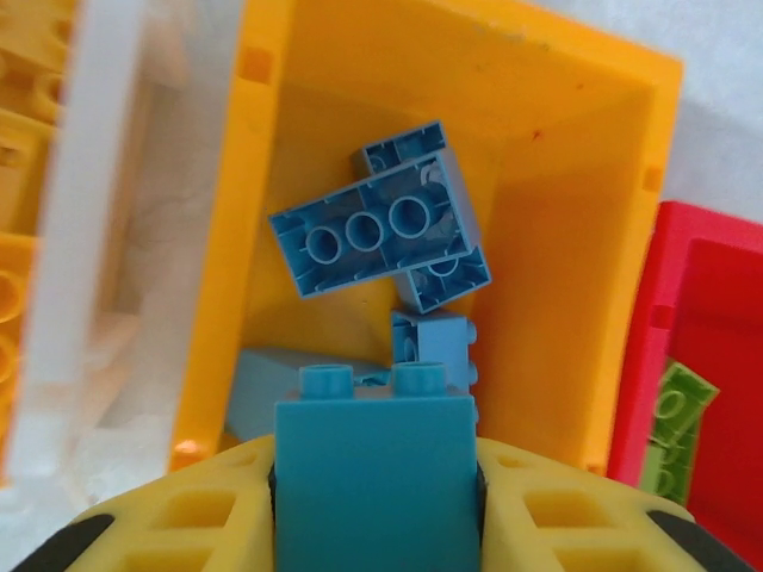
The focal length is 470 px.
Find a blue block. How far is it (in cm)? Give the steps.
Location: (377, 461)
Edges: (275, 467), (476, 467)
Apparent size = 476 − 275 = 201 px
Physical size ≈ 3.1 cm
Depth = focal length × physical size ÷ apparent size = 470 × 3.1 ÷ 201 = 7.2 cm
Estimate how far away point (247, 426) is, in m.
0.160
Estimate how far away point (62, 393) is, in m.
0.093
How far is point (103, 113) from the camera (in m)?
0.089
